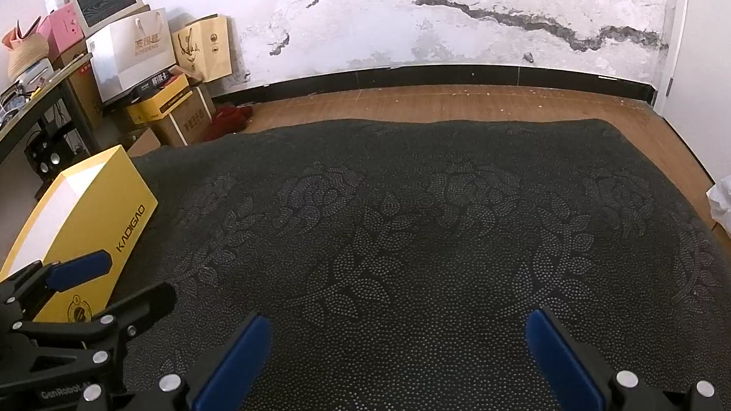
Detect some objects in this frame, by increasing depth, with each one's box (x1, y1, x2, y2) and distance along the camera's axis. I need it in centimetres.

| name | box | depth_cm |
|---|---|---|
| brown cardboard box | [126, 128, 162, 157] | 102.8 |
| brown cardboard box | [150, 87, 212, 147] | 123.8 |
| red slipper | [202, 111, 247, 141] | 136.0 |

